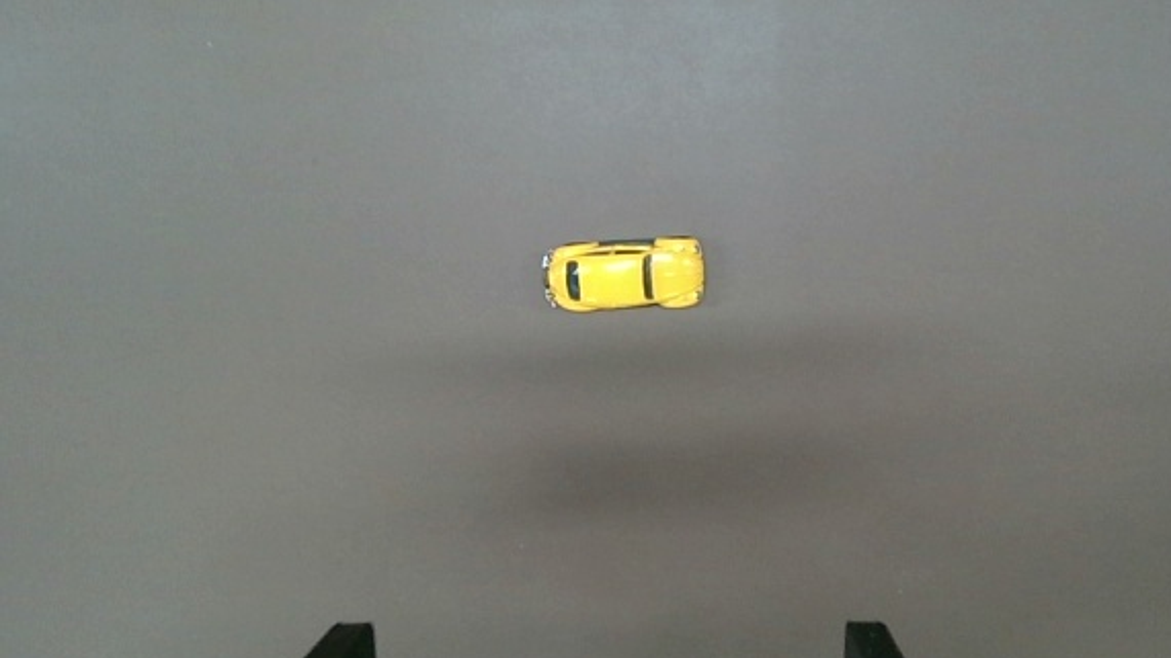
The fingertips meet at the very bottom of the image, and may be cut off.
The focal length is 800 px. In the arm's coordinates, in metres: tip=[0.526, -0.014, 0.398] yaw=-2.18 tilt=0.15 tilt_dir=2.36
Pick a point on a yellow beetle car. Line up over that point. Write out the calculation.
Yellow beetle car: at (589, 275)
Going straight down, the gripper lands at: (661, 294)
Gap right in the picture ≈ -0.048 m
Gap up in the picture ≈ 0.014 m
Picture right, in the arm's axes = (cos(yaw), sin(yaw)) = (cos(-2.18), sin(-2.18)) = (-0.572, -0.820)
Picture up, in the arm's axes = (-sin(yaw), cos(yaw)) = (0.820, -0.572)
Move = gap right · picture right + gap up · picture up = -0.048 · (-0.572, -0.820) + 0.014 · (0.820, -0.572) = (0.039, 0.031) m
Target = tip + move = (0.526, -0.014) + (0.039, 0.031) = (0.565, 0.017) m
Distance to move = √(0.039² + 0.031²) = 0.050 m
Lined up before moving (within 0.02 m)? 0.050 ≥ 0.02, so no
